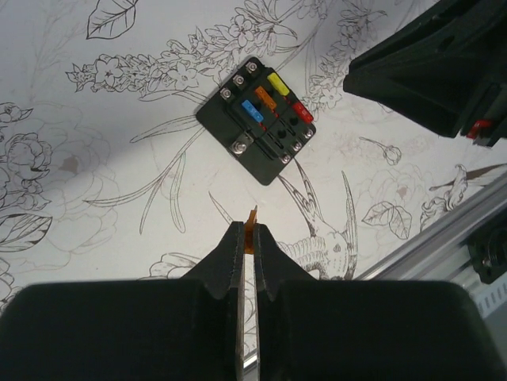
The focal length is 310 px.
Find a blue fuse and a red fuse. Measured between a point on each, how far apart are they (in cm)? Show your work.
Blue fuse: pixel (247, 105), depth ≈ 23.0 cm
Red fuse: pixel (299, 109), depth ≈ 24.5 cm
Offset across the image ≈ 4.1 cm
Depth offset = 24.5 − 23.0 = 1.5 cm
Distance = √(offset across the image² + depth offset²) = √(4.1² + 1.5²) = 4.4 cm
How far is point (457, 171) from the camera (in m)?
0.347
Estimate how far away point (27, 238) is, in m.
0.223
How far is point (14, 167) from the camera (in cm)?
21.4
